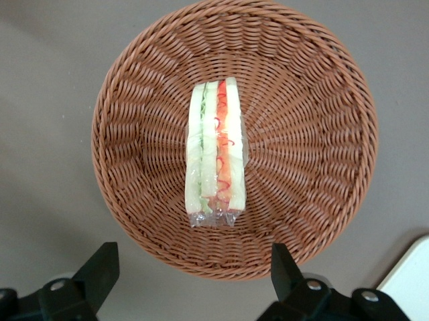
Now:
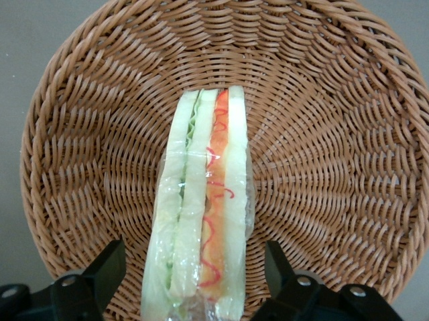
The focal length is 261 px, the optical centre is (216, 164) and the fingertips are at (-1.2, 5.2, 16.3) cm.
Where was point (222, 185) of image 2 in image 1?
[226, 138]
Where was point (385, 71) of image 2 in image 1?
[328, 56]
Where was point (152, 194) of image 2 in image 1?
[178, 161]
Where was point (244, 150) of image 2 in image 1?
[239, 116]
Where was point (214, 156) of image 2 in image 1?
[219, 121]
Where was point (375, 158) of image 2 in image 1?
[334, 118]
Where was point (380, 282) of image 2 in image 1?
[344, 204]
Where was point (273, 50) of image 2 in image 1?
[254, 50]
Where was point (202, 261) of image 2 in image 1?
[218, 179]
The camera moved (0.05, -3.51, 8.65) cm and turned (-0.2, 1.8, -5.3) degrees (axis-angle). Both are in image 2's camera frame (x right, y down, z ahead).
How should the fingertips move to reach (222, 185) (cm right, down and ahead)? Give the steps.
In image 1: (226, 138)
Lens distortion: small
Corrected for the turn = (226, 138) rotated by (0.2, -1.8, 5.3) degrees = (220, 138)
Parallax in y = 138 - 185 = -47 px
Pixels from centre = 138 - 164 = -26 px
Depth = (focal length * move down - pixels from centre * move ahead) / parallax = (261 * (-3.51) - (-26) * 8.65) / (-47) = (-916.11 - (-224.9)) / (-47) = -691.21 / (-47) = 14.7 cm
Right of the camera = (x - centre x) * depth / focal length = (222 - 216) * 14.7 / 261 = 0.3 cm
Down from the camera = (y - centre y) * depth / focal length = (185 - 164) * 14.7 / 261 = 1.2 cm
Offset = (right, down, depth) - fingertips = (0.3, 1.2, 14.7) - (-1.2, 5.2, 16.3) = (1.5, -4.0, -1.6) cm
Between the fingers? no
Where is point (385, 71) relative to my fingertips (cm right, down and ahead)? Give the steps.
In image 1: (328, 56)
Lens distortion: small
Corrected for the turn = (328, 56) rotated by (0.2, -1.8, 5.3) degrees = (328, 67)
Parallax in x = 328 - 385 = -57 px
Pixels from centre = 328 - 216 = 112 px
Depth = (focal length * move right - pixels from centre * move ahead) / parallax = (261 * 0.05 - 112 * 8.65) / (-57) = (13.05 - 968.8) / (-57) = -955.75 / (-57) = 16.8 cm
Right of the camera ≈ 11.0 cm
Down from the camera ≈ -6.1 cm
Offset = (right, down, depth) - fingertips = (11.0, -6.1, 16.8) - (-1.2, 5.2, 16.3) = (12.2, -11.3, 0.5) cm
Between the fingers? no
